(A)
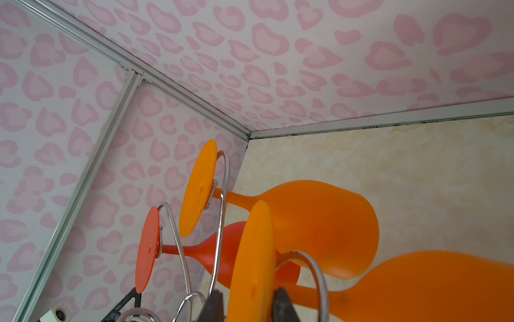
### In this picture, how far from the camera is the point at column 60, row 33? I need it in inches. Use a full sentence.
The camera sees the point at column 60, row 33 at a depth of 24 in.

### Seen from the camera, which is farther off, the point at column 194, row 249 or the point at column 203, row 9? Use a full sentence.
When the point at column 194, row 249 and the point at column 203, row 9 are compared by camera distance, the farther is the point at column 203, row 9.

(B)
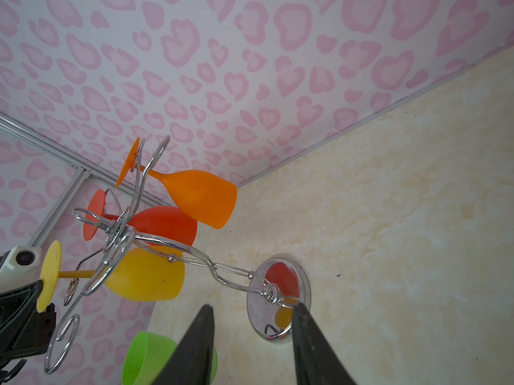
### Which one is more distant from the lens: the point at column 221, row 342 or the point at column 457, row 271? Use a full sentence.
Between the point at column 457, row 271 and the point at column 221, row 342, the one that lies farther from the camera is the point at column 221, row 342.

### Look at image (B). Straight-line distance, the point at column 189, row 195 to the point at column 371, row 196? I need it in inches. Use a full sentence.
The point at column 189, row 195 and the point at column 371, row 196 are 13 in apart.

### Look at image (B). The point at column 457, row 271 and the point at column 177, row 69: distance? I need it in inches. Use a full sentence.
As the crow flies, the point at column 457, row 271 to the point at column 177, row 69 is 24 in.

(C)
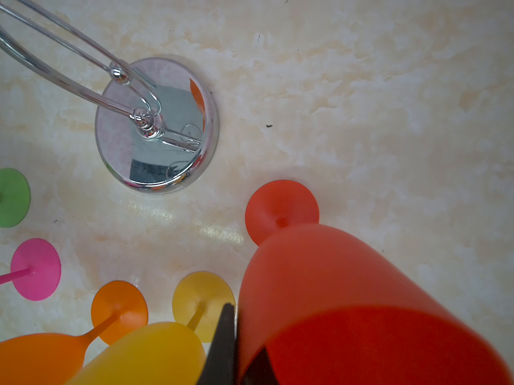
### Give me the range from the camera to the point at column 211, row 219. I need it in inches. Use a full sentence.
The point at column 211, row 219 has a depth from the camera of 10 in.

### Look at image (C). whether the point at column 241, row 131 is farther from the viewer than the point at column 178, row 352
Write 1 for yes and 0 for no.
1

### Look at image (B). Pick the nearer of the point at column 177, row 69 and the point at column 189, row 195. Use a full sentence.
Of the point at column 177, row 69 and the point at column 189, row 195, nearest the camera position is the point at column 189, row 195.

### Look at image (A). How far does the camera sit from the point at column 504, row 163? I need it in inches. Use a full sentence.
The point at column 504, row 163 sits 13 in from the camera.

